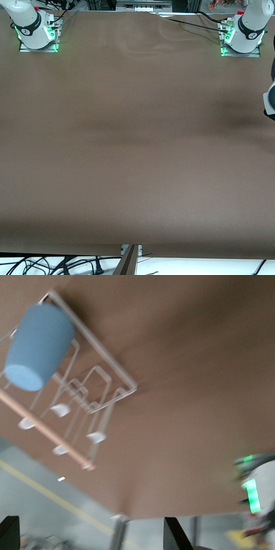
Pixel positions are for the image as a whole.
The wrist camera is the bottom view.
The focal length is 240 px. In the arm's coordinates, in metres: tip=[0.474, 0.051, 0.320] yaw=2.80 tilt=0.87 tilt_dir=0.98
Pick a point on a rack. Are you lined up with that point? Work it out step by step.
Rack: pixel (102, 375)
Where the gripper would land if it went straight down: (160, 303)
Offset right in the picture ≈ -0.089 m
Offset up in the picture ≈ -0.146 m
Picture right, in the arm's axes = (cos(yaw), sin(yaw)) = (cos(2.80), sin(2.80)) = (-0.942, 0.335)
Picture up, in the arm's axes = (-sin(yaw), cos(yaw)) = (-0.335, -0.942)
Move = offset right * picture right + offset up * picture up = -0.089 * (-0.942, 0.335) + (-0.146) * (-0.335, -0.942) = (0.133, 0.108) m
Target = tip + move = (0.474, 0.051) + (0.133, 0.108) = (0.607, 0.159) m
Length of the move = sqrt(0.133^2 + 0.108^2) = 0.171 m
Lined up (within 0.02 m)? 0.171 >= 0.02, so no
